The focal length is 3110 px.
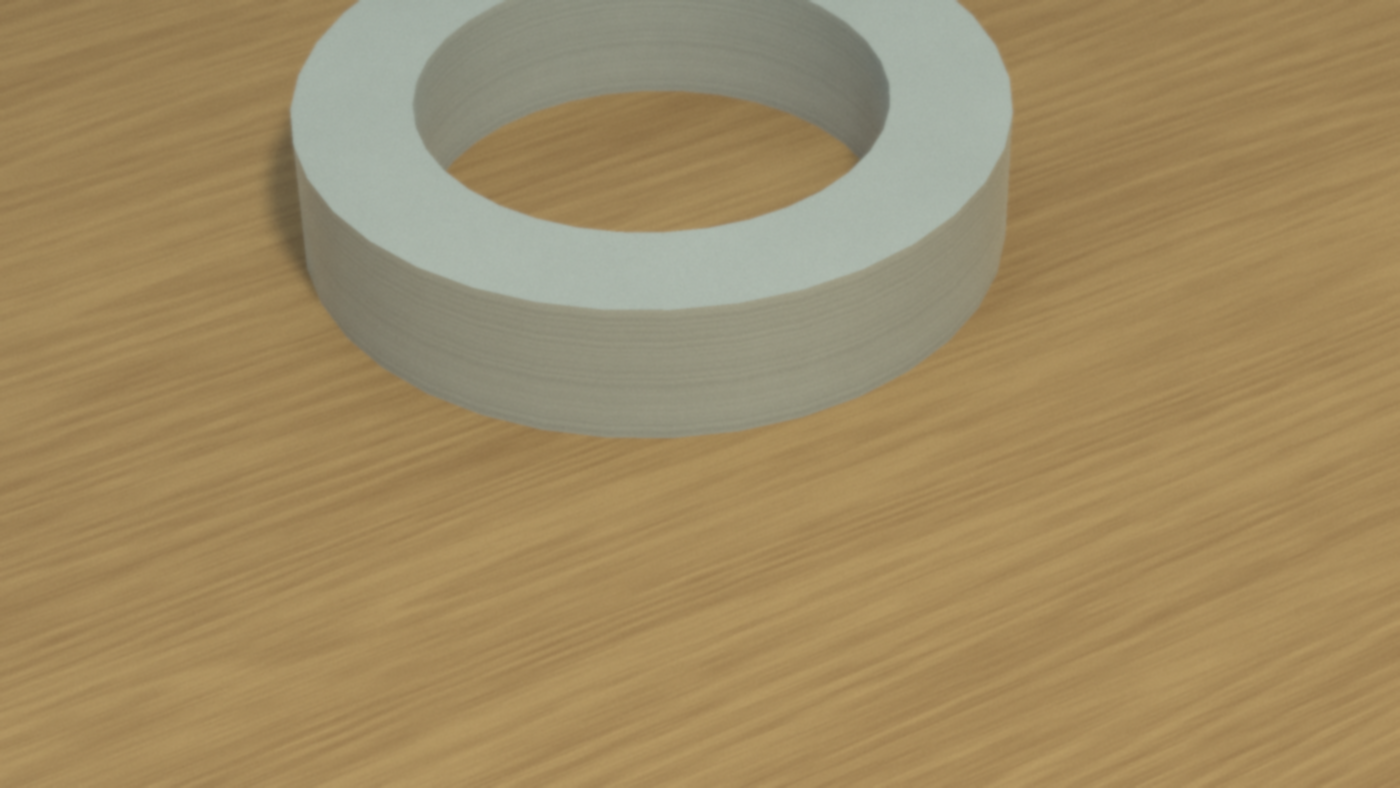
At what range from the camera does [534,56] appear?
0.53 metres

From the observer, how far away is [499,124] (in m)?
0.53

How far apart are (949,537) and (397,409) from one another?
8.7cm

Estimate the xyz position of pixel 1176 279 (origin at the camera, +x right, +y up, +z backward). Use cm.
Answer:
(7.6, 1.8, -49.5)

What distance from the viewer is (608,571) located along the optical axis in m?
0.44

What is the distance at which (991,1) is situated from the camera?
561mm

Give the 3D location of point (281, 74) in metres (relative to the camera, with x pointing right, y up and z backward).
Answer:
(-0.073, 0.056, -0.545)

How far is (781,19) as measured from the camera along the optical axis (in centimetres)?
52.3

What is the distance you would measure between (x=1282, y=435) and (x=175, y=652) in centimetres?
16.6

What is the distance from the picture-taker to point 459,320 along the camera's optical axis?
460 mm

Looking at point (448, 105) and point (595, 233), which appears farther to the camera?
point (448, 105)

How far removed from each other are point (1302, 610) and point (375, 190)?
0.15m

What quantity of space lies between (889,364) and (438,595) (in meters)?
0.08

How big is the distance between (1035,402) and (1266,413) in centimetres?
3.5

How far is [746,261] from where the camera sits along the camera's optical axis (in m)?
0.46

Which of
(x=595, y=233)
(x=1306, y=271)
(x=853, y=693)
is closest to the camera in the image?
(x=853, y=693)

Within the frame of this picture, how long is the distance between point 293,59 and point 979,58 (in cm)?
12.6

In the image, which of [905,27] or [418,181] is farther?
[905,27]

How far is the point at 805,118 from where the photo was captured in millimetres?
531

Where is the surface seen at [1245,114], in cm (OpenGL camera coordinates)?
(9.3, 4.8, -53.1)

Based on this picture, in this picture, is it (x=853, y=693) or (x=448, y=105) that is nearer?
(x=853, y=693)

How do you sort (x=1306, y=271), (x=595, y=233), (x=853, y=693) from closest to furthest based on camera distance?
(x=853, y=693)
(x=595, y=233)
(x=1306, y=271)

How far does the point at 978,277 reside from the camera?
48.5 cm
